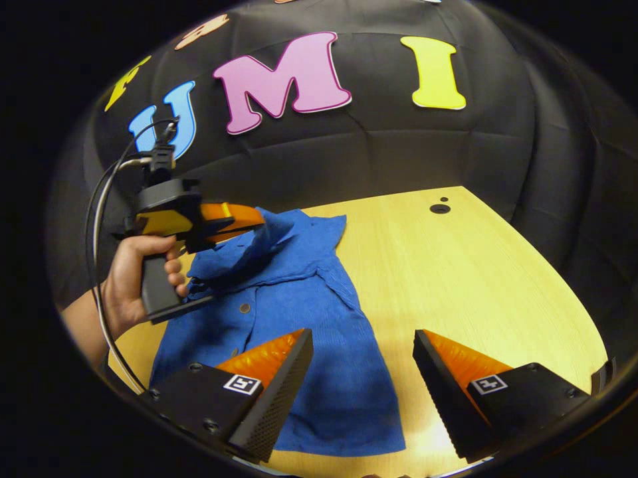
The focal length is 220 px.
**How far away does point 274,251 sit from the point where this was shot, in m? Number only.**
0.478

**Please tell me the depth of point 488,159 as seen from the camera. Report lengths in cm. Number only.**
46.6

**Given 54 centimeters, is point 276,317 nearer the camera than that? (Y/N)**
Y

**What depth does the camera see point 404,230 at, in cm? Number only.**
44.2

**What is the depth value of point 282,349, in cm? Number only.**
11.6

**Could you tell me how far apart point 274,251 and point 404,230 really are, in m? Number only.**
0.296

